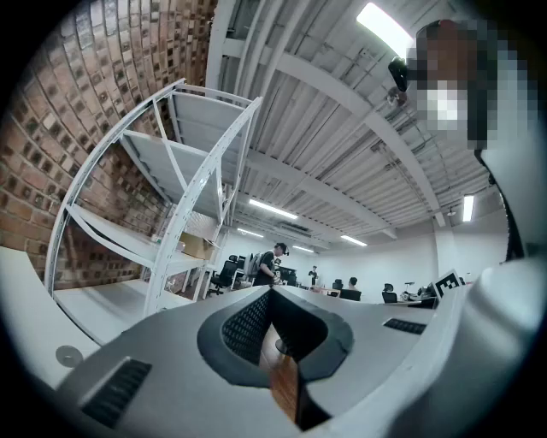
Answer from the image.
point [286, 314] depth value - 0.09 m
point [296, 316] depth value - 0.08 m
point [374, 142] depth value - 1.47 m
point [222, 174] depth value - 1.26 m
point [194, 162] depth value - 0.50 m
